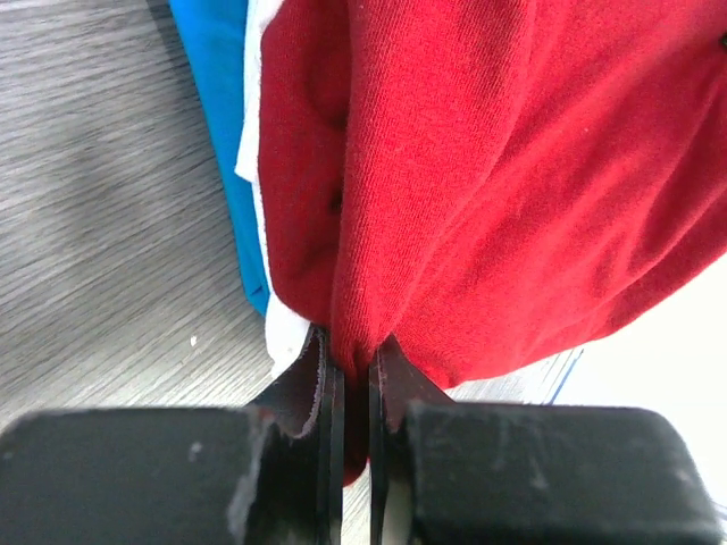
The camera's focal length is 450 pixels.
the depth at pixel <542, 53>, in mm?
137 millimeters
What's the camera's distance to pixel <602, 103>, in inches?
6.4 inches
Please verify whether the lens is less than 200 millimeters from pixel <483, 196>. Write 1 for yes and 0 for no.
1
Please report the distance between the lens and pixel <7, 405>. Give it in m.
0.130 meters
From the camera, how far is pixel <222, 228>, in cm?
17.1 centimeters
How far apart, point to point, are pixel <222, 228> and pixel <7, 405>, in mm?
86 millimeters
